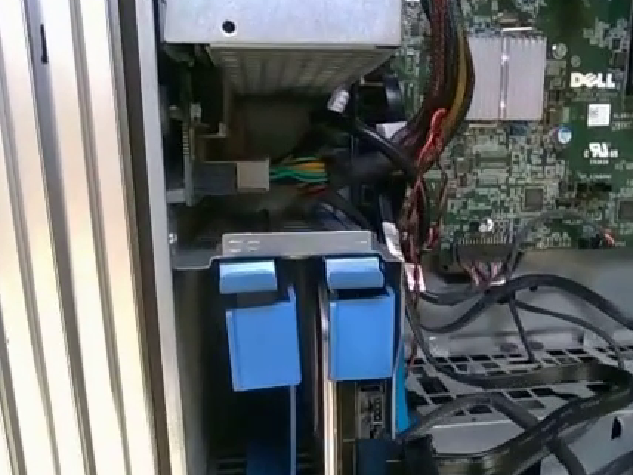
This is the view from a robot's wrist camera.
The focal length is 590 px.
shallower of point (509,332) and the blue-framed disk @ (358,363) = The blue-framed disk @ (358,363)
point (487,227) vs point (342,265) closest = Point (342,265)
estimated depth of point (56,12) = 29.9 cm
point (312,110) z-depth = 29.8 cm
